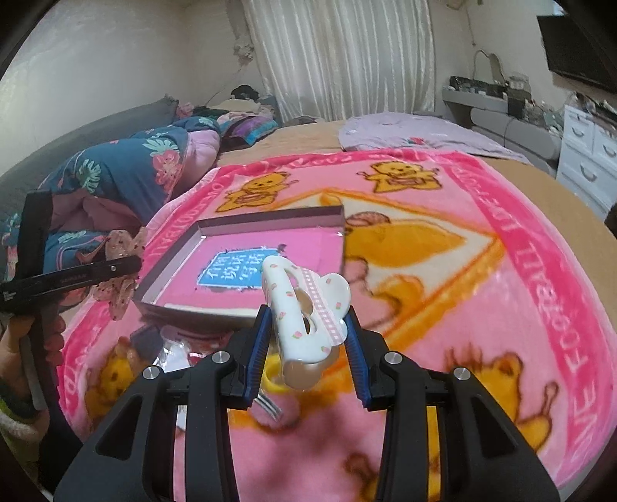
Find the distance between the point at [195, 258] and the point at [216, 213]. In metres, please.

About 0.179 m

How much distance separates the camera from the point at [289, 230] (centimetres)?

About 41.6 cm

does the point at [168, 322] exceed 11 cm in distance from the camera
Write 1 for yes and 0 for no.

1

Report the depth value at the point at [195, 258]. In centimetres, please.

About 40.5 cm

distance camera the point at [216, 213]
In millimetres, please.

About 548 mm

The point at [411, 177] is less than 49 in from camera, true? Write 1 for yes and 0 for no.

1

